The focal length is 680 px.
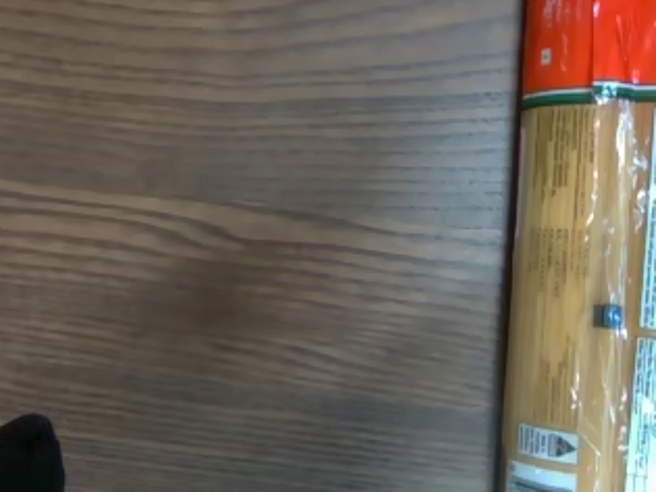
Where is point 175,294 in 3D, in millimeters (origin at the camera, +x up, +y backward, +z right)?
(-19, -284, -61)

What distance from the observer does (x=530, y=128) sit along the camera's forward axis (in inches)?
9.51

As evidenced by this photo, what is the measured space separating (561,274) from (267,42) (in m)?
0.148

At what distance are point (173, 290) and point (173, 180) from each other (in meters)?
0.045

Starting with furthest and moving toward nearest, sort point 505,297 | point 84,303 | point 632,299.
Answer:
point 84,303 > point 505,297 > point 632,299

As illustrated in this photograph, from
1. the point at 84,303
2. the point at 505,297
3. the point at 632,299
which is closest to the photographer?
the point at 632,299

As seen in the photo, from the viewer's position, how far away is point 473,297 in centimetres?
26.9

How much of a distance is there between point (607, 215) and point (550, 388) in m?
0.063

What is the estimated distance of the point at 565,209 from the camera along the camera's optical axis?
8.93 inches

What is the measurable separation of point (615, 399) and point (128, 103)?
21.8 centimetres

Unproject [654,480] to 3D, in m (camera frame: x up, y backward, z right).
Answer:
(-0.079, -0.220, 0.110)

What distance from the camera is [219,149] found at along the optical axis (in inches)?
11.01

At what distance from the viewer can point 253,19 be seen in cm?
27.6

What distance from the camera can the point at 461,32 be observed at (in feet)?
0.873

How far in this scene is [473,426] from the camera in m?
0.271

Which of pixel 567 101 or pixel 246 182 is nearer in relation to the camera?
pixel 567 101

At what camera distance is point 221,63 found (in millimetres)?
278

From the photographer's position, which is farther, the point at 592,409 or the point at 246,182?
the point at 246,182

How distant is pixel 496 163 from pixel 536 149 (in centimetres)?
2.9

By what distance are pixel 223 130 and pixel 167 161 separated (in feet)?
0.086

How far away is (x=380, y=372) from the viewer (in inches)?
10.82

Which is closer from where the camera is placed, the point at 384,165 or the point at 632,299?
the point at 632,299

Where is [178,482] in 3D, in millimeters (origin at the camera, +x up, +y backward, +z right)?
(-96, -287, -60)
